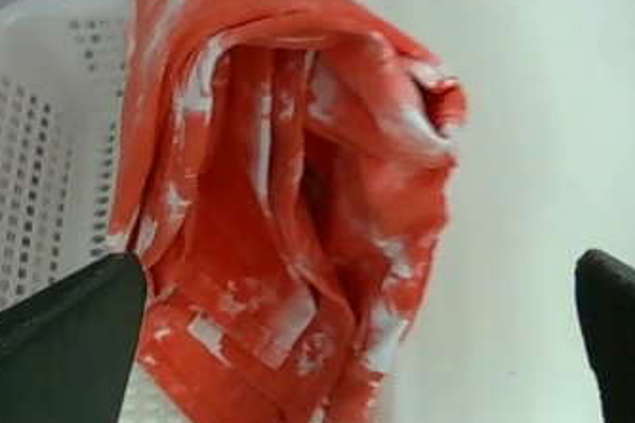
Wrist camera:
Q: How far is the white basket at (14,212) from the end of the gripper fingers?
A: 0.38m
